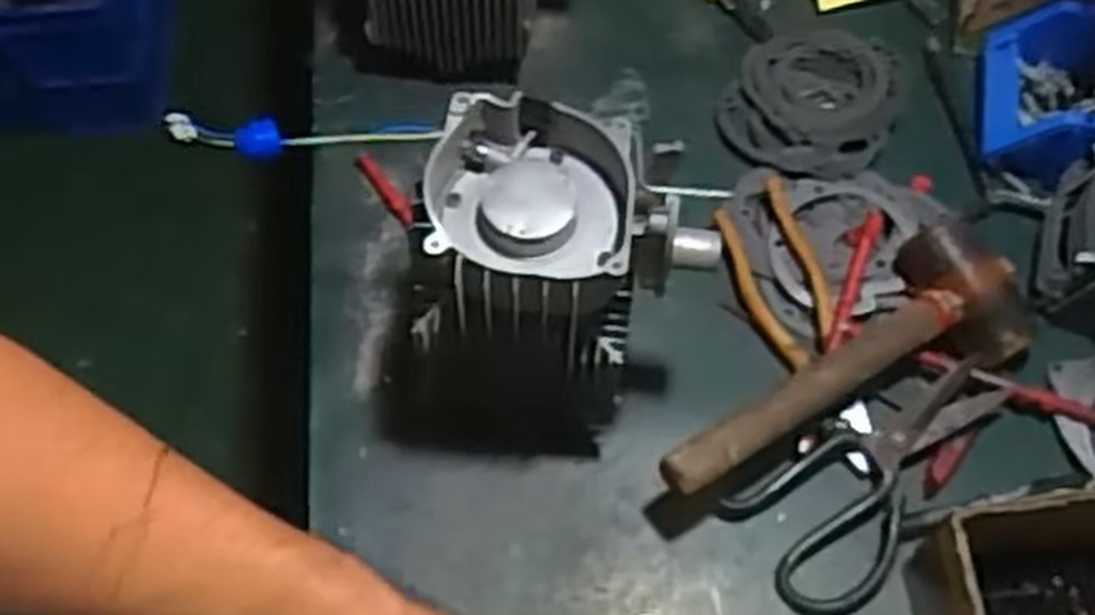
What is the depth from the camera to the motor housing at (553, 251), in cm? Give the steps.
Edges: (540, 98), (540, 453)
Actual size across the line of sight ≈ 21.1 cm
Size in the image = 453 − 98 = 355 px
Focal length ≈ 1170 px
Depth = focal length × actual size ÷ size in the image = 1170 × 21.1 ÷ 355 = 69.5 cm
